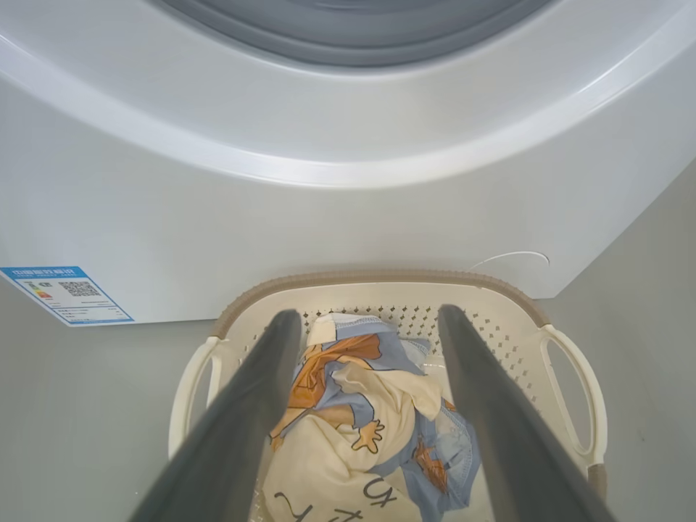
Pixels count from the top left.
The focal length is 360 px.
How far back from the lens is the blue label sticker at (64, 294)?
36.0 cm, roughly.
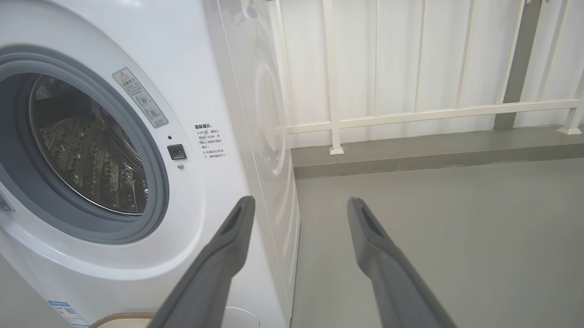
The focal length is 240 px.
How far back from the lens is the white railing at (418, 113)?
116.0 cm, roughly.
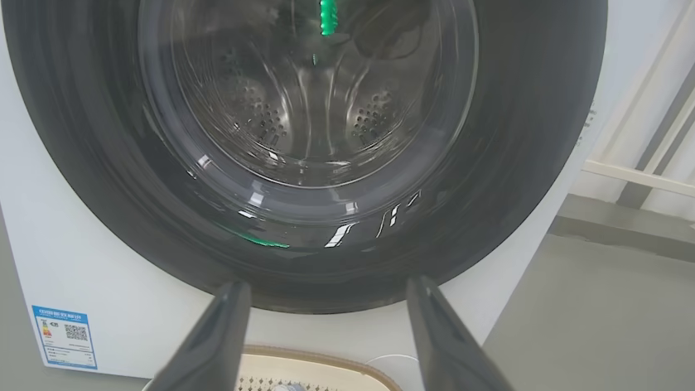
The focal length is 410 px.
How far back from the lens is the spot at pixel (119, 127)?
37.4 cm, roughly.
